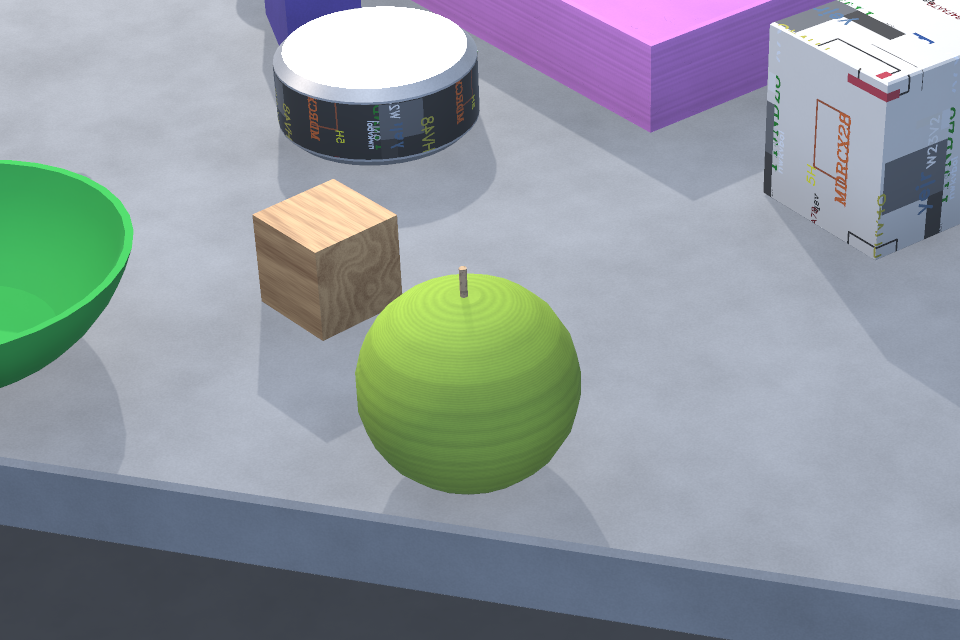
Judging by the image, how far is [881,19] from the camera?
82.9 centimetres

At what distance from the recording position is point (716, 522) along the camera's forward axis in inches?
27.52

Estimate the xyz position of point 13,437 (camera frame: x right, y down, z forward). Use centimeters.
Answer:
(-15.9, 4.0, 75.1)

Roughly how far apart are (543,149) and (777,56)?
4.63 inches

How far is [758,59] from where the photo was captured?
0.938 metres

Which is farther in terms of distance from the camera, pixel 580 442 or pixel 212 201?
pixel 212 201

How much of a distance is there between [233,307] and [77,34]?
25.5cm

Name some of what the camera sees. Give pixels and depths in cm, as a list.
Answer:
- cube (328, 258): 77.9 cm

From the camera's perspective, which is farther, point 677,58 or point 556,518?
point 677,58

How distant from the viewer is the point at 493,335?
680mm

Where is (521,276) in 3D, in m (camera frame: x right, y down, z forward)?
(0.016, -0.016, 0.826)

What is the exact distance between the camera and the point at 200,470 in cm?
73.2

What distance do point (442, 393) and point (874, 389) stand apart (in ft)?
0.551

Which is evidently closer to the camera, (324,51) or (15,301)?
(15,301)

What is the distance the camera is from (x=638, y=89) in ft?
2.993

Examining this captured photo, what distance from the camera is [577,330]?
0.794 meters

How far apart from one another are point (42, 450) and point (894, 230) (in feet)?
1.056

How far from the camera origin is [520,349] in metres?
0.680
